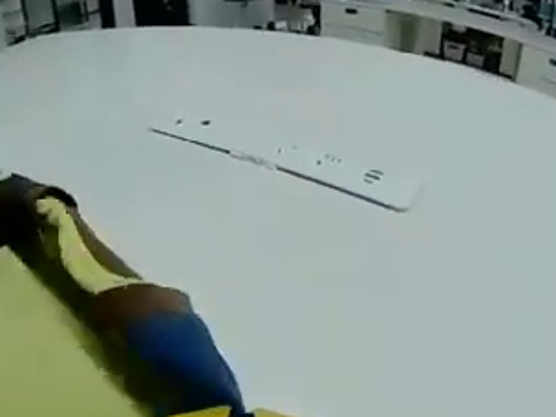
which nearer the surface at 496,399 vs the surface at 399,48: the surface at 496,399
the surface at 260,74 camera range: 24.1 in
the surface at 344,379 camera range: 7.1 in
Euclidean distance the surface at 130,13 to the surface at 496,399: 128.5 in
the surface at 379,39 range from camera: 78.1 in
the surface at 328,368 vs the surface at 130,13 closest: the surface at 328,368
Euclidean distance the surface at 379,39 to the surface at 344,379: 84.8 in
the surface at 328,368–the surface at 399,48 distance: 97.3 in
